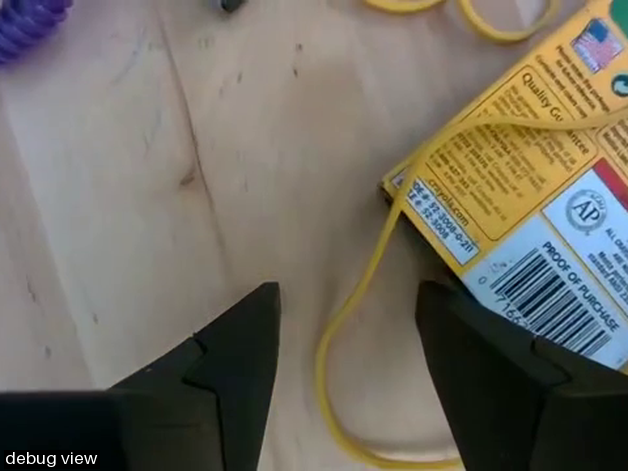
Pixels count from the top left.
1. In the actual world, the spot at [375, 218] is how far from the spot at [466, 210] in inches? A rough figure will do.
~1 inch
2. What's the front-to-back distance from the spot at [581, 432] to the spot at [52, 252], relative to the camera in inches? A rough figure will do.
~2 inches
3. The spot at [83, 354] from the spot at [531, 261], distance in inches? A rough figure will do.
~4 inches
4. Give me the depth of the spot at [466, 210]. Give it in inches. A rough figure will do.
~4 inches
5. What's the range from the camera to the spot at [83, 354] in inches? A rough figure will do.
~4 inches
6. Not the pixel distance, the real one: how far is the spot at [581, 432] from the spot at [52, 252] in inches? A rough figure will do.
~5 inches
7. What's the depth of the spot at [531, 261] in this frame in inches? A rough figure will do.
~4 inches
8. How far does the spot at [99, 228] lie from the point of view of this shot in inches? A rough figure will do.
~4 inches
